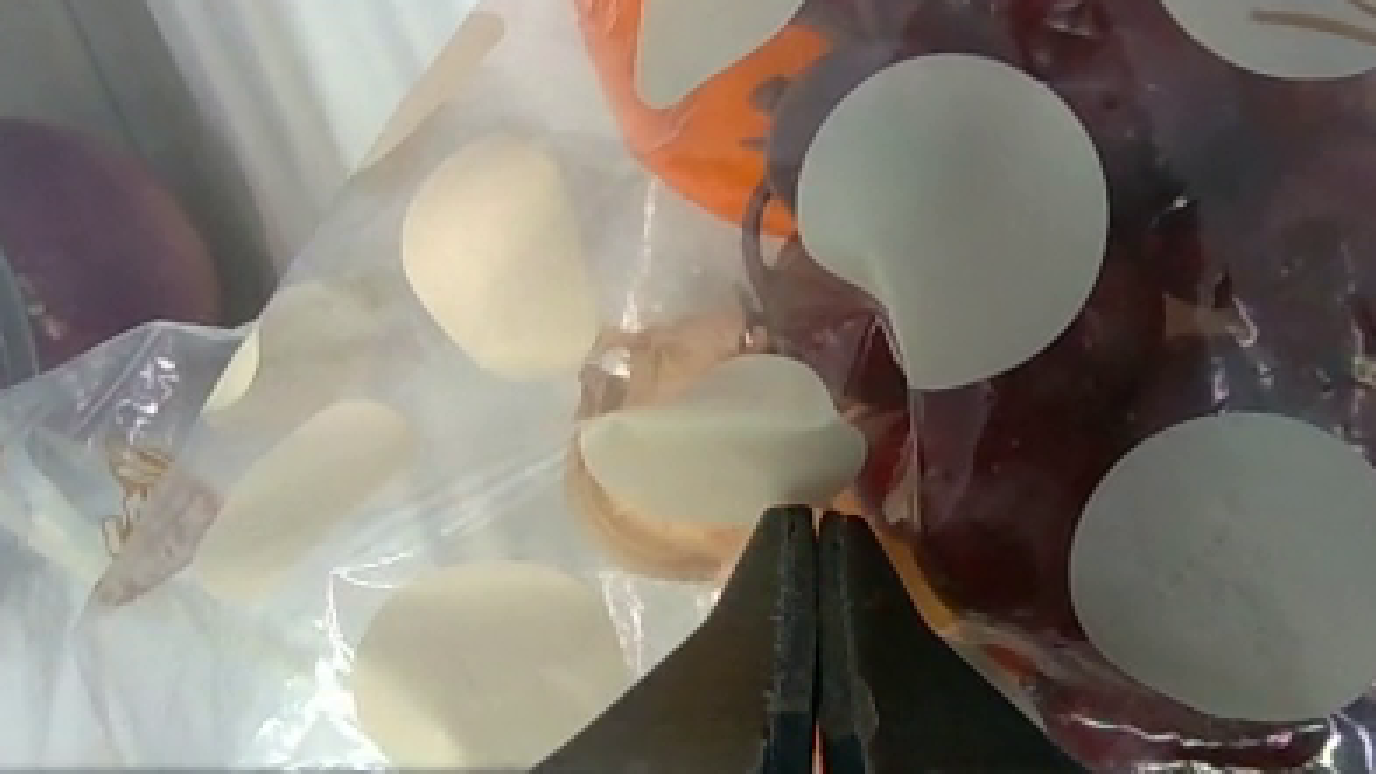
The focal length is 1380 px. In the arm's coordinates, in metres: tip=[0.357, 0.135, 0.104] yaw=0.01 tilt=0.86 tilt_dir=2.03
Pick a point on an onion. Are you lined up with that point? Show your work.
Onion: at (22, 253)
Spot straight below the gripper: (1074, 420)
Error right in the image ≈ -0.157 m
Error up in the image ≈ 0.030 m
Image right, in the arm's axes = (cos(yaw), sin(yaw)) = (cos(0.01), sin(0.01)) = (1.000, 0.010)
Image up, in the arm's axes = (-sin(yaw), cos(yaw)) = (-0.010, 1.000)
Move = error right * image right + error up * image up = -0.157 * (1.000, 0.010) + 0.030 * (-0.010, 1.000) = (-0.157, 0.028) m
Goal = tip + move = (0.357, 0.135) + (-0.157, 0.028) = (0.200, 0.163) m
Distance to move = sqrt((-0.157)^2 + 0.028^2) = 0.159 m
Lined up (within 0.02 m)? 0.159 >= 0.02, so no
